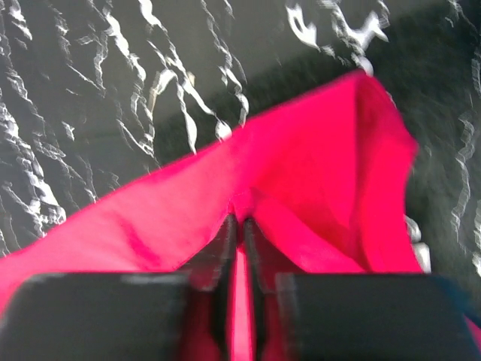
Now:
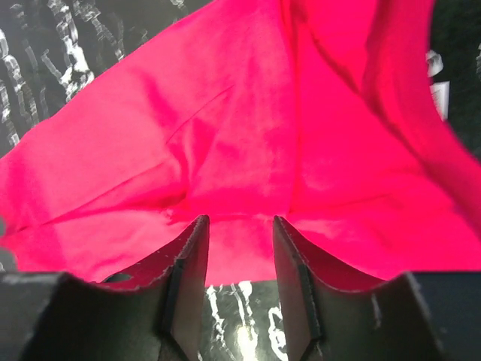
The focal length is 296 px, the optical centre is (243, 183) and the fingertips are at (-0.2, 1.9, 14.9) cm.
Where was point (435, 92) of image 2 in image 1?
[418, 254]
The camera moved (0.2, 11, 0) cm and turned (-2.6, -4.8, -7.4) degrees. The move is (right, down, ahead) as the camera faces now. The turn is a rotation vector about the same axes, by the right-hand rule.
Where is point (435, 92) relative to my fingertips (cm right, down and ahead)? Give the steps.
Match in image 1: (418, 254)
Lens distortion: small
With the camera's turn undone = (418, 254) rotated by (2.6, 4.8, 7.4) degrees = (440, 268)
Disparity in y = 268 - 92 = 176 px
Pixels from centre = 268 - 183 = 85 px
Depth = (focal length · move down - pixels from centre · move ahead) / disparity = (296 · 11 - 85 · 0) / 176 = (3256 - 0) / 176 = 3256 / 176 = 18.5 cm
Right of the camera ≈ 12.2 cm
Down from the camera ≈ -5.8 cm
From the fingertips = (right, down, depth) - fingertips = (12.2, -5.8, 18.5) - (-0.2, 1.9, 14.9) = (12.4, -7.7, 3.6) cm
Between the fingers? no
